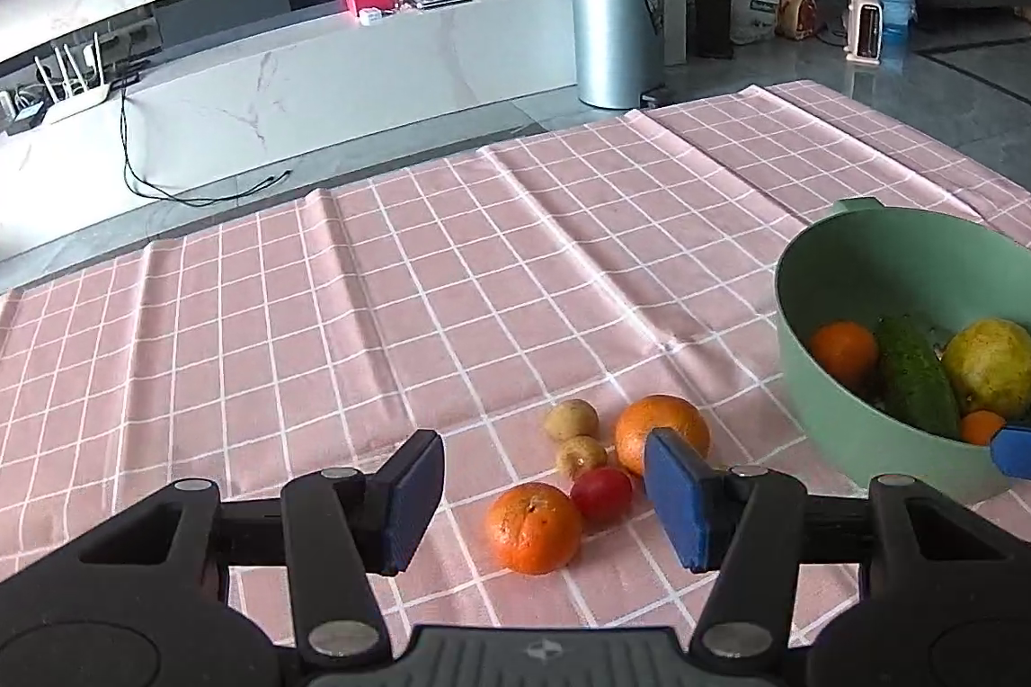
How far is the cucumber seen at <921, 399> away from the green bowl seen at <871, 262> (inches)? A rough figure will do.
Around 5 inches.

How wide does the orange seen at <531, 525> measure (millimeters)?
Close to 42 millimeters.

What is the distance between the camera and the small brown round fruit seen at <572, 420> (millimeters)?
I'd estimate 345 millimeters.

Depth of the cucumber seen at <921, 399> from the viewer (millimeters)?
Roughly 289 millimeters.

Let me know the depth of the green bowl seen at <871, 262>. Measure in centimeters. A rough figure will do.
Estimated at 39 centimeters.

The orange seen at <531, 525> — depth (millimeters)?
Roughly 280 millimeters from the viewpoint.

